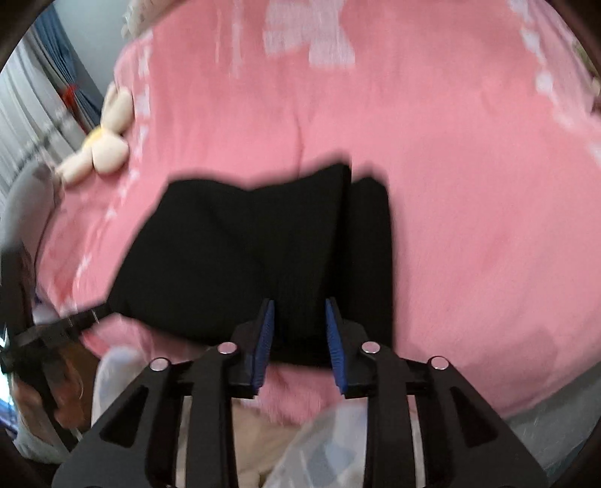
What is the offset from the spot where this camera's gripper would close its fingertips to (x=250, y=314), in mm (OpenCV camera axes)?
(-35, 12, 24)

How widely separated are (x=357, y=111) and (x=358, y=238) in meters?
0.293

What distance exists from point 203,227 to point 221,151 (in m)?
0.291

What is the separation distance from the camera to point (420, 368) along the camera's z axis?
6.7cm

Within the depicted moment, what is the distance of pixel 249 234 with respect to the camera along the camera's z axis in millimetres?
196

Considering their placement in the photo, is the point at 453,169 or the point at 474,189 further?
the point at 453,169

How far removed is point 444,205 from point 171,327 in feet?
0.844

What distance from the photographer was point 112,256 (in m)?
0.362

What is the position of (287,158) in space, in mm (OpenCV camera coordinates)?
(-20, -144, 368)

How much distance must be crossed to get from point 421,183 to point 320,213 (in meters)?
0.115

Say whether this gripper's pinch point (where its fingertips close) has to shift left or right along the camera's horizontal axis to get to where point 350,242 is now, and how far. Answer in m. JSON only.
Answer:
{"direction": "right", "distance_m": 0.035}

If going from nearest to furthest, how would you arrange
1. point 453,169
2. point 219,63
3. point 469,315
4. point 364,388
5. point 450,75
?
point 364,388 < point 469,315 < point 453,169 < point 450,75 < point 219,63

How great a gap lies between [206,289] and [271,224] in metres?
0.076

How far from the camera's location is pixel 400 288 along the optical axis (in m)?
0.153

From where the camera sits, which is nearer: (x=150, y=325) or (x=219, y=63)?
(x=150, y=325)

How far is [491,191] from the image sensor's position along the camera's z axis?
0.158 m

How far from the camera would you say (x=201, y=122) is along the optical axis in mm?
472

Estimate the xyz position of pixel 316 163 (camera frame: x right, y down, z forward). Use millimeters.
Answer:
(25, -116, 319)

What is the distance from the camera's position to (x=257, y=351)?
8.0 centimetres

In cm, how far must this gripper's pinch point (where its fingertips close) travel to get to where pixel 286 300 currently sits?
1.1

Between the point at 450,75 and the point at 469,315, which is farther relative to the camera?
the point at 450,75

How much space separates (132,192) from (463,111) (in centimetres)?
79.9

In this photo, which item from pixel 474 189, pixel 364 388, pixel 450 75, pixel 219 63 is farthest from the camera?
pixel 219 63

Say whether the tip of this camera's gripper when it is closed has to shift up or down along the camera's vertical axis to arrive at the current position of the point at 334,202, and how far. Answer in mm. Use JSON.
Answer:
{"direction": "up", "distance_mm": 68}

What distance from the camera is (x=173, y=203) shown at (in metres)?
0.255

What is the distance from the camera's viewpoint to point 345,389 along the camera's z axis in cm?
6.4

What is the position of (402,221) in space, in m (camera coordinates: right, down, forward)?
(0.088, -0.020, 0.185)
